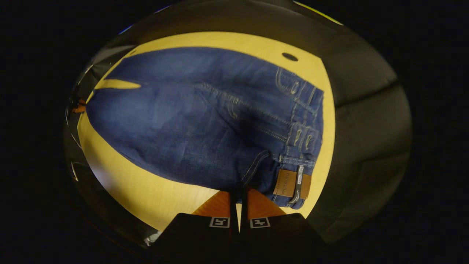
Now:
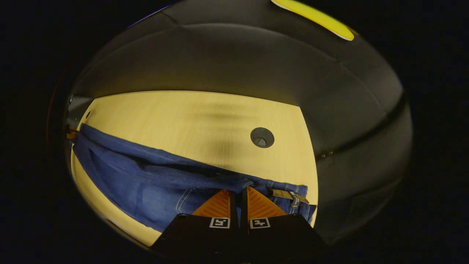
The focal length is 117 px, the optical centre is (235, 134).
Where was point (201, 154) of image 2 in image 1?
[244, 51]
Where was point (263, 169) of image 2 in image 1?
[288, 68]
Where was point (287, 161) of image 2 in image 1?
[307, 73]
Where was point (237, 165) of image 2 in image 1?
[269, 60]
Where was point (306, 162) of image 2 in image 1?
[323, 82]
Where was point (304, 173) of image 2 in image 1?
[321, 86]
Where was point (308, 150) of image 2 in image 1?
[324, 78]
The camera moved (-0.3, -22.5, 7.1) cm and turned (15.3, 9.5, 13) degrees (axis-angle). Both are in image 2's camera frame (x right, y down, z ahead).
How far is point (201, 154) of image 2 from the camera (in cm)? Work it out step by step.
In image 1: (244, 51)
Lens distortion: too large to triangulate
Depth ~ 22.6 cm
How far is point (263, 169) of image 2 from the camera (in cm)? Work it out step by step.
In image 1: (288, 68)
Lens distortion: too large to triangulate
Depth ~ 22.6 cm
